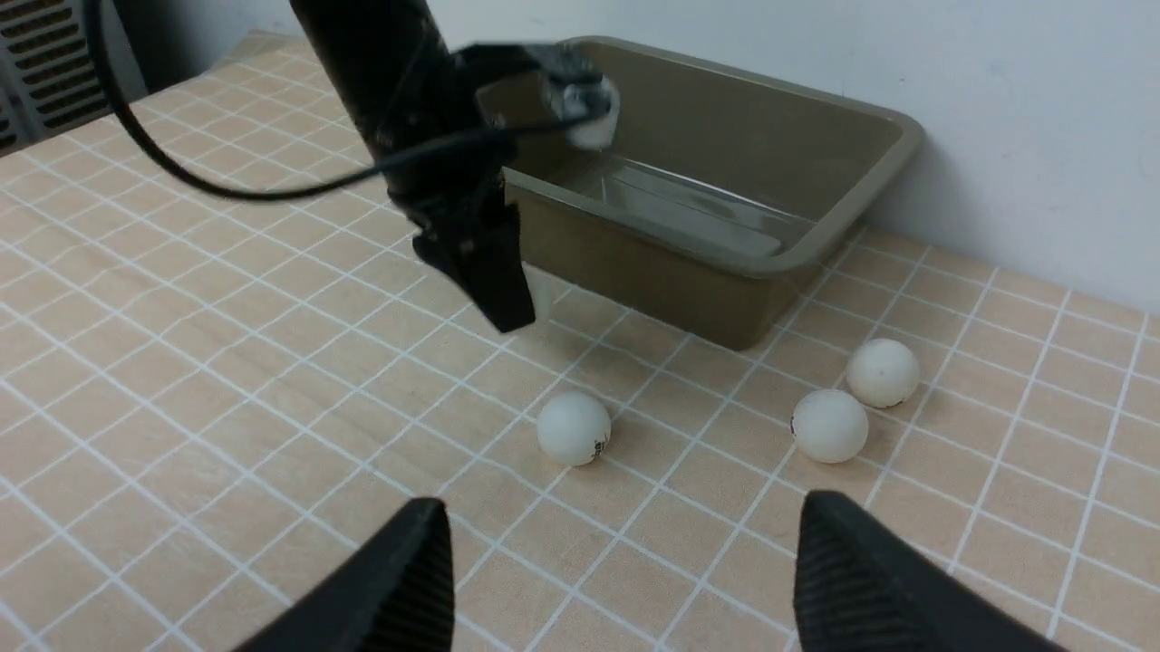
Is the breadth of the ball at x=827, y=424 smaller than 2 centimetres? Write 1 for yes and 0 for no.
0
